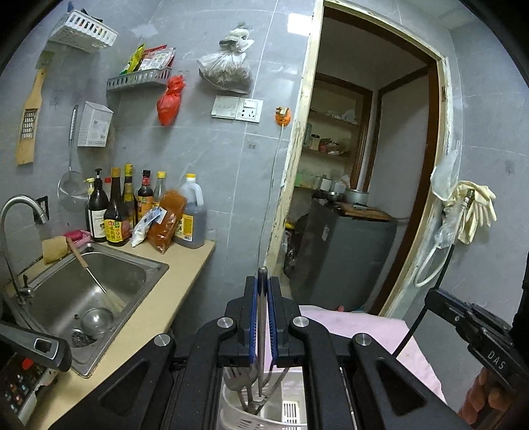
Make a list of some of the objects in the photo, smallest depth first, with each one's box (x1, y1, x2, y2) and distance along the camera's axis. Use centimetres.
1. white plastic utensil basket: [107, 67, 171, 91]; 46.8 cm
2. red plastic bag: [157, 75, 185, 126]; 53.2 cm
3. brown plastic bag: [147, 190, 186, 254]; 60.7 cm
4. plastic jug: [174, 173, 207, 249]; 65.4 cm

